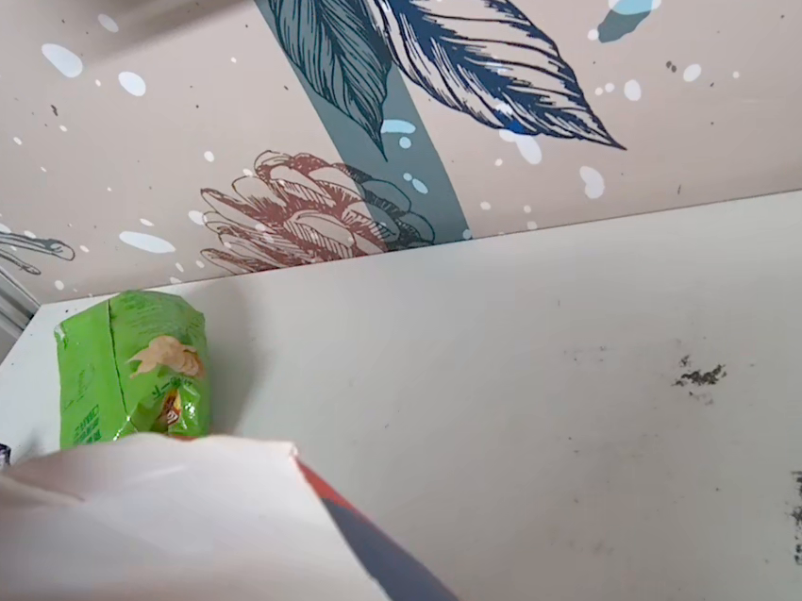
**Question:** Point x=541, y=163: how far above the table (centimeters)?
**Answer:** ~4.5 centimeters

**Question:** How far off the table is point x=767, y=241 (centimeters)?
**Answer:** ~0.0 centimeters

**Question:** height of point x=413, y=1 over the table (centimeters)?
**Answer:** ~18.6 centimeters

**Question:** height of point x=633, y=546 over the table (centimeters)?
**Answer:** ~0.0 centimeters

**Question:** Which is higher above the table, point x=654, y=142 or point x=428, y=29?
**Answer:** Point x=428, y=29

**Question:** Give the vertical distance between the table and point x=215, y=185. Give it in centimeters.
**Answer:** ~9.1 centimeters

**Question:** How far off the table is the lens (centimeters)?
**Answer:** ~35.4 centimeters

